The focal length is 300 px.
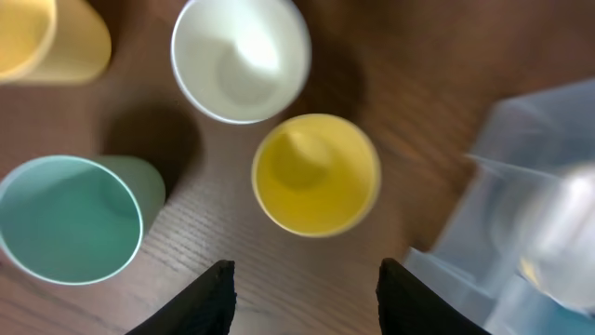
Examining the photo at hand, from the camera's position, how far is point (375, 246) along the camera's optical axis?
289mm

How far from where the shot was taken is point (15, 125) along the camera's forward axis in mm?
233

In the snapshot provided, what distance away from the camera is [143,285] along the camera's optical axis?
0.264 metres

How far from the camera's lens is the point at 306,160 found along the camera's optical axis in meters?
0.266

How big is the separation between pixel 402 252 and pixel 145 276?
0.780ft

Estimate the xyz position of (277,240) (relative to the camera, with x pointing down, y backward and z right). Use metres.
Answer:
(0.066, -0.275, -0.020)

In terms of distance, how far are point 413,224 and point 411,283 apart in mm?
233

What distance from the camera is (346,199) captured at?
0.221 m

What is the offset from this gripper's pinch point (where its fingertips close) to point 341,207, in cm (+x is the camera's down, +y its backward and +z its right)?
(-0.5, -12.2, 3.1)

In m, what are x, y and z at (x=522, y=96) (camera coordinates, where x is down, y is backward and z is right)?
(-0.069, -0.288, 0.215)

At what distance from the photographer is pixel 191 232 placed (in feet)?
0.865

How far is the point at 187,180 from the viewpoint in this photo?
0.257m

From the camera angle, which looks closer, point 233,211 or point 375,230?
point 233,211

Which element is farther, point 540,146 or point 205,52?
point 540,146

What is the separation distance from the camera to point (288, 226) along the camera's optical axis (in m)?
0.190

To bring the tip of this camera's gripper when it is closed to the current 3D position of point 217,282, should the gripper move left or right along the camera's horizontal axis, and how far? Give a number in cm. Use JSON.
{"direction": "left", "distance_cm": 2.0}

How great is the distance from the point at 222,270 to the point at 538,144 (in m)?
0.340

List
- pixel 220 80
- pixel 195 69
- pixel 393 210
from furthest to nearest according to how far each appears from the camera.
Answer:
pixel 393 210, pixel 220 80, pixel 195 69

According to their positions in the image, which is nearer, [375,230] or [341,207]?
[341,207]

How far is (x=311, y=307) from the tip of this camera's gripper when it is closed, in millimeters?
219

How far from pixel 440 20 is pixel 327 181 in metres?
0.175

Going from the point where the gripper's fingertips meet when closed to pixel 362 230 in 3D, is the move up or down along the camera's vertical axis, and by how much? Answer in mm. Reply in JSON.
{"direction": "down", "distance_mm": 25}

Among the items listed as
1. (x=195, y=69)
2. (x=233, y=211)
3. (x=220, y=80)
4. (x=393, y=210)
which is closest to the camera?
(x=195, y=69)

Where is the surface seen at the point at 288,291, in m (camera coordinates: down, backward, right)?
(0.116, -0.284, -0.010)

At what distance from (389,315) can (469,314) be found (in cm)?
29.8

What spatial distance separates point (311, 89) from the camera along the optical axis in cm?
26.0

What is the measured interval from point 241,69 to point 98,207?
6.34 inches
